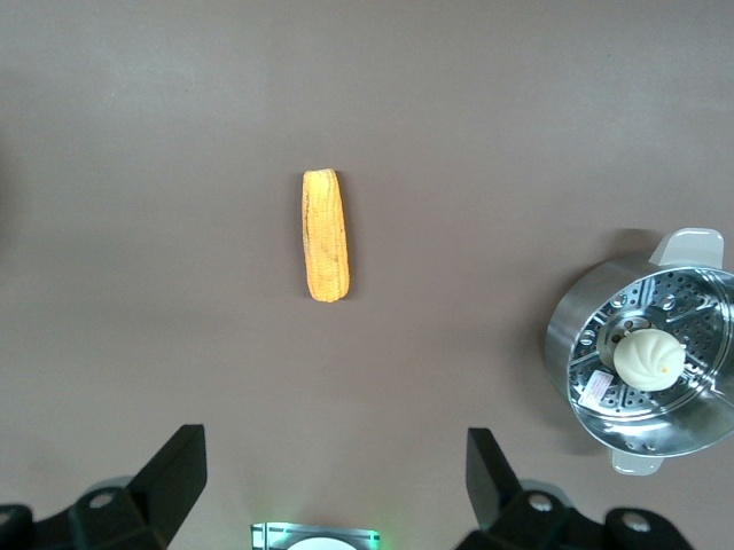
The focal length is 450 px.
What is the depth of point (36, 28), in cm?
49.3
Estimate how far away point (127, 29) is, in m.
0.49
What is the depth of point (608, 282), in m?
0.50
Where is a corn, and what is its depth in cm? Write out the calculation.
Location: (325, 235)
Edges: (317, 171), (330, 302)
Size in the image = sqrt((330 - 317)^2 + (302 - 171)^2) = 132 px
True size: about 14.9 cm
Depth = focal length * true size / size in the image = 450 * 14.9 / 132 = 50.8 cm
